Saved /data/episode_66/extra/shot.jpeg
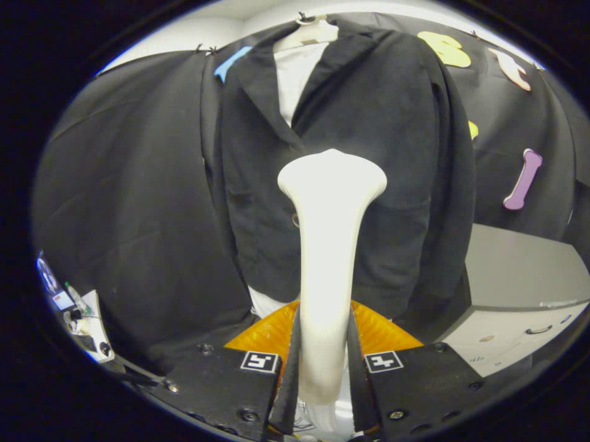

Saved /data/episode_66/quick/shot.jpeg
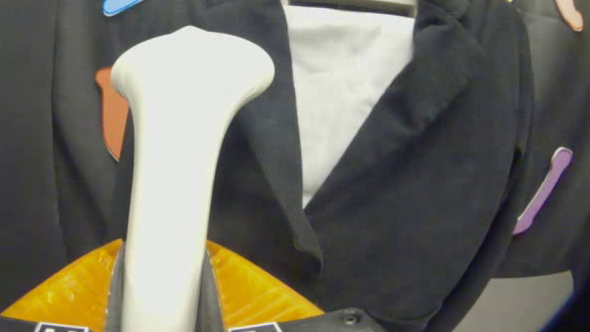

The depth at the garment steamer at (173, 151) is 4.9 inches.
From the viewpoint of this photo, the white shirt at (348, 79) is 10.4 inches away.
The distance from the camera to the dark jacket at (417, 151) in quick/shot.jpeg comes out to 10.0 inches.
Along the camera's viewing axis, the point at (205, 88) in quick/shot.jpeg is 5.4 inches out.
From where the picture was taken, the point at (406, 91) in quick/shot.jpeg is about 9.7 inches away.
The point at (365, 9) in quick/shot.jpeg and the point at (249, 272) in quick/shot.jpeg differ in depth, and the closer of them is the point at (249, 272) in quick/shot.jpeg.
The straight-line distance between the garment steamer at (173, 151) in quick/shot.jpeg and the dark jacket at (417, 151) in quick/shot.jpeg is 7.9 inches.
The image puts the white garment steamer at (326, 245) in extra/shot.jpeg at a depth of 5.2 inches.
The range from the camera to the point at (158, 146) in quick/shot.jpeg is 4.9 inches.
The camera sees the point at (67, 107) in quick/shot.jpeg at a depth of 27.9 inches.
